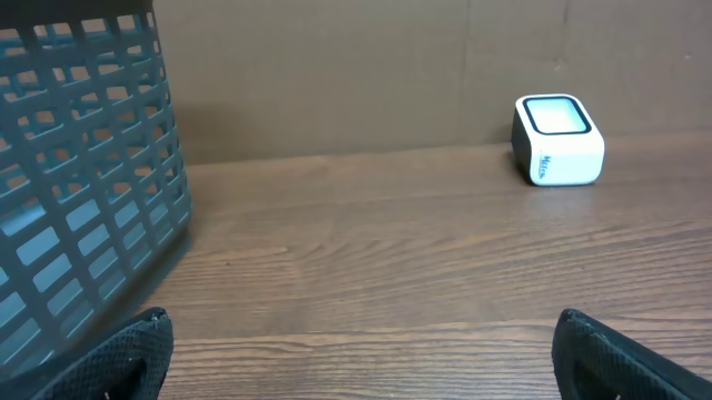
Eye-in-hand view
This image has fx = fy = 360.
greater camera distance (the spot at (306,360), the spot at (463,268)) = the spot at (463,268)
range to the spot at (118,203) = 287 millimetres
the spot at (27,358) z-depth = 225 millimetres
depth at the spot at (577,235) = 389 millimetres
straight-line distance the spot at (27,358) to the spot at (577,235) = 479 millimetres
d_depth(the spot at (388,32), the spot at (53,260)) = 310 millimetres
